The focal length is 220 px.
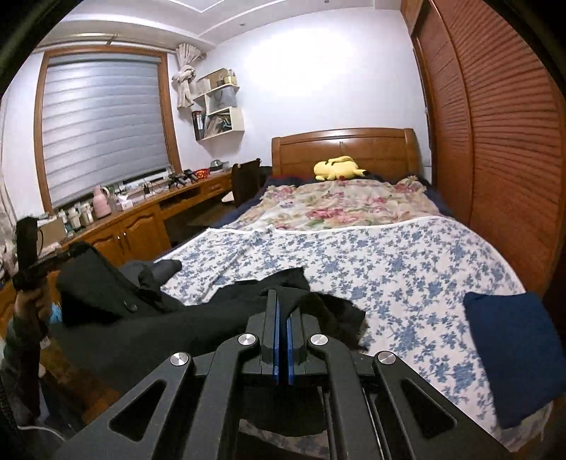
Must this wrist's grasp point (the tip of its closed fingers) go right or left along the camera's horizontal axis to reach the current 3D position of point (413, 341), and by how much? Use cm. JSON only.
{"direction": "right", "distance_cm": 26.2}

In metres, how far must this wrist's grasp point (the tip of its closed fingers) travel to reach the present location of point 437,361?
0.368

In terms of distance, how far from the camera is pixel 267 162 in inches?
87.53

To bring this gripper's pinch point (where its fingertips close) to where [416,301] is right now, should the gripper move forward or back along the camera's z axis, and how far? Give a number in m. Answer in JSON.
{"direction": "forward", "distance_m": 0.335}

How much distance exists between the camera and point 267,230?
1.085 m

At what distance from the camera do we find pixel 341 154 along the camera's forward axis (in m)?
1.872

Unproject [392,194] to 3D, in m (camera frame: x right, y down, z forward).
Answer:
(0.802, -0.369, 1.439)

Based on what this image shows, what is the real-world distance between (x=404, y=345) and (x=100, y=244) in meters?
1.549

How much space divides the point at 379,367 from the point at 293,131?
7.472ft

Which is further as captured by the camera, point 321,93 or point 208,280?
point 321,93

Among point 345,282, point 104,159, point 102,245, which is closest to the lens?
point 345,282

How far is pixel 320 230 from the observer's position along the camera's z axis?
0.987m

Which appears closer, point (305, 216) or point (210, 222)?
point (305, 216)

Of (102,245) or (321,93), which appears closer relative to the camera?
(102,245)

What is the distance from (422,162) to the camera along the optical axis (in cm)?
170.0

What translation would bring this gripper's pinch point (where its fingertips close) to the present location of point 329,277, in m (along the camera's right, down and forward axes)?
(0.138, 0.063, 0.516)

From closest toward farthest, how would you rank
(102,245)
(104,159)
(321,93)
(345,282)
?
(345,282) → (102,245) → (104,159) → (321,93)

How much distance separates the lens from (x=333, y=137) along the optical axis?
6.134 feet

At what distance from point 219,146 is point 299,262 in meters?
2.129

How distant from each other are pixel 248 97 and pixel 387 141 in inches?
59.39

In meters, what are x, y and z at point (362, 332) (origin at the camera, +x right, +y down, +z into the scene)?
(0.172, 0.193, 0.431)

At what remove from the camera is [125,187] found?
4.997 feet

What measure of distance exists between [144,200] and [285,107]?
5.264 ft

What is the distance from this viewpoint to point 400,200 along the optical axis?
1.246 metres

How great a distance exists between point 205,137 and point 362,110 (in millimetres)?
1670

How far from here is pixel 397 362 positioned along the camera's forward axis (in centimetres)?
6.2

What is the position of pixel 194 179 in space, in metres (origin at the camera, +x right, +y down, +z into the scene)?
(-0.889, -0.639, 1.983)
